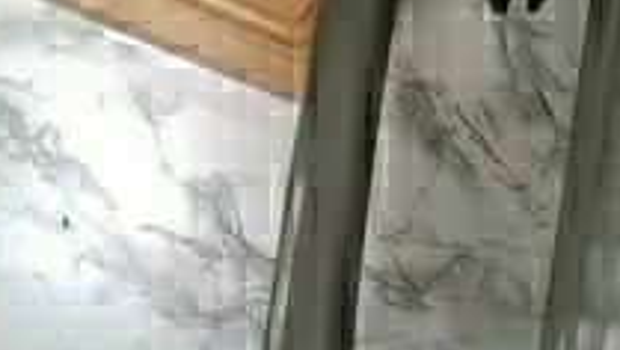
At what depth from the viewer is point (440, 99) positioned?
13.45 inches

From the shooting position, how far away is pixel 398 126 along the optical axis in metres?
0.340

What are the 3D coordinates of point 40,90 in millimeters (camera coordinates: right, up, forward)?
(-94, 30, 328)

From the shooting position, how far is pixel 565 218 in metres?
0.338

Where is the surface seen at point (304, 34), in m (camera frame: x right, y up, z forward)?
(-0.002, 0.049, 0.319)

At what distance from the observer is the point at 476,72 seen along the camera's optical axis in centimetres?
34.4

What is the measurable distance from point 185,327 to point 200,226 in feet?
0.117

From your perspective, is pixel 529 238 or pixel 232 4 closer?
pixel 232 4

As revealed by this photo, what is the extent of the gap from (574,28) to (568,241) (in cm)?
8.3

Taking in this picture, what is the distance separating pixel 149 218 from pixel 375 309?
3.44 inches

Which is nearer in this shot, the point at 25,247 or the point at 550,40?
the point at 25,247

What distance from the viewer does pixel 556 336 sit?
333 mm

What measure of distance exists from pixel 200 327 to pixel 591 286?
0.141m

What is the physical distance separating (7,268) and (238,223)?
0.080 meters

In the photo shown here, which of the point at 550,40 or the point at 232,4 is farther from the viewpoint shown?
the point at 550,40

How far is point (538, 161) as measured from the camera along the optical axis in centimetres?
34.3

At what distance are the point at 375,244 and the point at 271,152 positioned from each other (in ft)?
0.166

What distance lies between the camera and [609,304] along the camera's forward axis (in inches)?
12.79

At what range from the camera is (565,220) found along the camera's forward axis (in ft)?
1.108

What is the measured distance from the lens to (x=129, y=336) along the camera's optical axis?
0.325m

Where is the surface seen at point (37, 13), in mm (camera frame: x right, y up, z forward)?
(-96, 57, 329)
